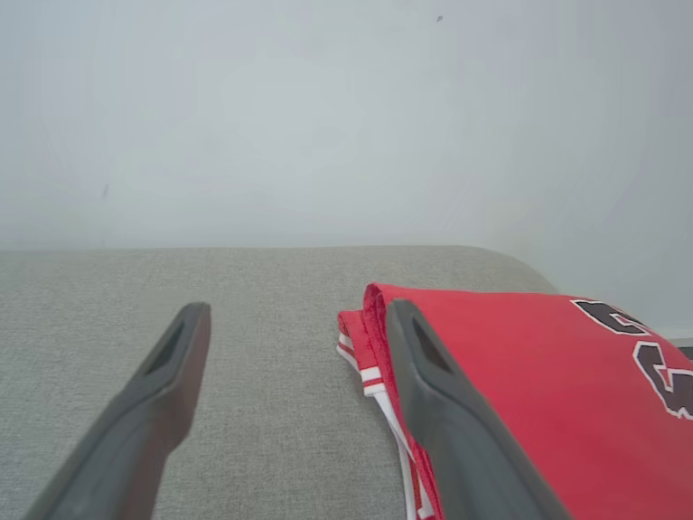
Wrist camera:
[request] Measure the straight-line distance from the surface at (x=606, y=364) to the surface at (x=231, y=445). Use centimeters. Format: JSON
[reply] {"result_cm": 22.1}
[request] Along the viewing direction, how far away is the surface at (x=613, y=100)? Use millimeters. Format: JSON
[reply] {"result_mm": 606}
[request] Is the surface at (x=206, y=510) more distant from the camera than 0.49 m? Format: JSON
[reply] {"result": false}
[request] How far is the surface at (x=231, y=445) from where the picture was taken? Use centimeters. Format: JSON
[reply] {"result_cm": 23.4}
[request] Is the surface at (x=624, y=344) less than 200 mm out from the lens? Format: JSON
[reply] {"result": false}
